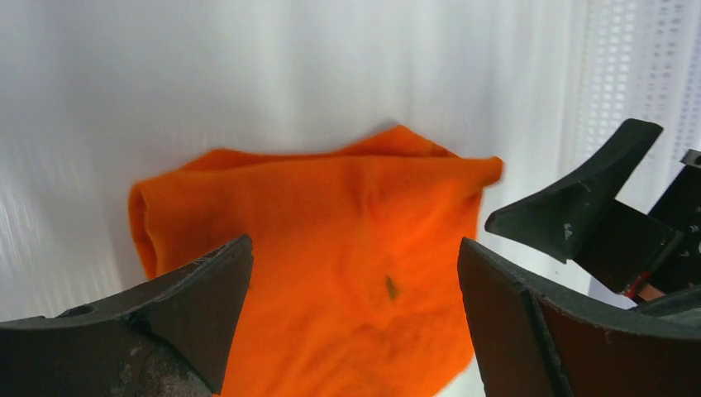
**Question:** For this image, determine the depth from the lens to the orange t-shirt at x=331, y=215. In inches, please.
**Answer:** approx. 8 inches

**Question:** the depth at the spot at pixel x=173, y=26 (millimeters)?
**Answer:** approx. 152 millimeters

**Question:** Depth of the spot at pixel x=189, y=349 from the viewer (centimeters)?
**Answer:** approx. 9 centimeters

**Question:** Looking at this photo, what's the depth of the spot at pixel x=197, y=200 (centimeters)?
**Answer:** approx. 16 centimeters

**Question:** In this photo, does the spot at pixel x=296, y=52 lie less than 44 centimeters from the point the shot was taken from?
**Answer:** yes

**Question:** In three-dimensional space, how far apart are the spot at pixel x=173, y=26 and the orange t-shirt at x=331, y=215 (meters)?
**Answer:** approx. 0.12 meters

